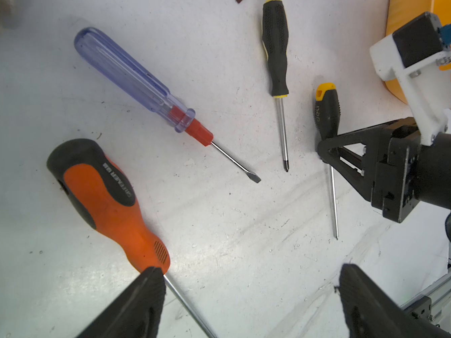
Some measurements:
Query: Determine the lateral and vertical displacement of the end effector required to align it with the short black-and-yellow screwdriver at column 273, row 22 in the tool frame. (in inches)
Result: Move 1.1 in to the right and 3.5 in up.
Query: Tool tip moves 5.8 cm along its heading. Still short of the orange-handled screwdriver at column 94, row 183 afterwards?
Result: no
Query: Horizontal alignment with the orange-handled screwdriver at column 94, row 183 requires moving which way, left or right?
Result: Going by the photo, left.
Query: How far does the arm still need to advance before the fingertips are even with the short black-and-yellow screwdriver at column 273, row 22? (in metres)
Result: 0.166 m in the pointing direction.
